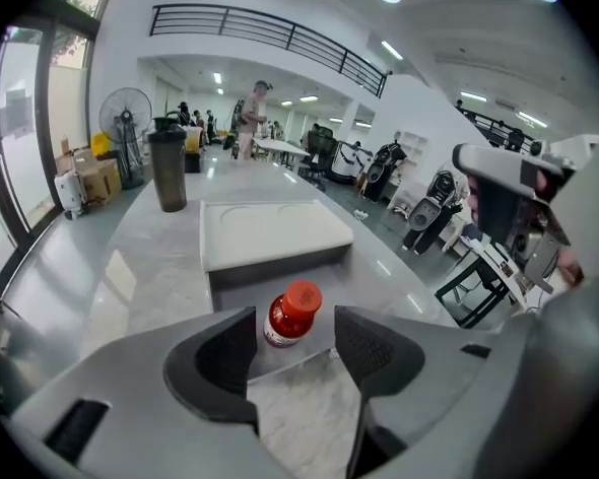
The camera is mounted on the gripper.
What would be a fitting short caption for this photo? Robot gripper reaching for a red-capped bottle
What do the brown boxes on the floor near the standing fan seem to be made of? Cardboard
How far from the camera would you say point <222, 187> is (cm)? 48 cm
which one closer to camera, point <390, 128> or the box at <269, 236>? the box at <269, 236>
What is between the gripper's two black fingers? A small red bottle
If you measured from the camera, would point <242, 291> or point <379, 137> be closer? point <242, 291>
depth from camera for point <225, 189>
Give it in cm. 47 cm
